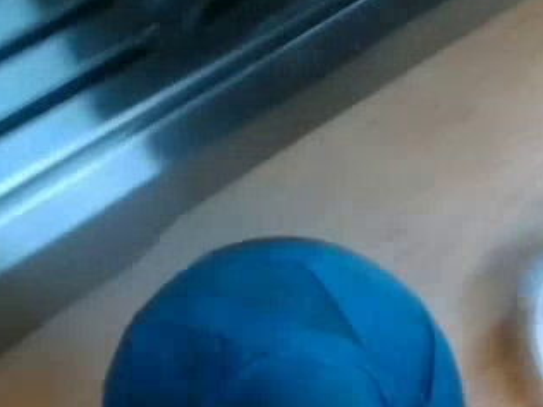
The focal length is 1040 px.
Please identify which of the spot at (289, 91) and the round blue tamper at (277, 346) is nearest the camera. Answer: the round blue tamper at (277, 346)
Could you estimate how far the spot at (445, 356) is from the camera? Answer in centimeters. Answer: About 14.4 centimeters.
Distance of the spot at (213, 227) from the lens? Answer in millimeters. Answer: It's 317 millimeters away.
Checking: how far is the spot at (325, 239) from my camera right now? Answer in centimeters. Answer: It's about 32.3 centimeters away.
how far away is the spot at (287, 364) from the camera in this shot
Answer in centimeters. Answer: It's about 12.6 centimeters away.
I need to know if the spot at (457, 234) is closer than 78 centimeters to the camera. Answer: Yes.
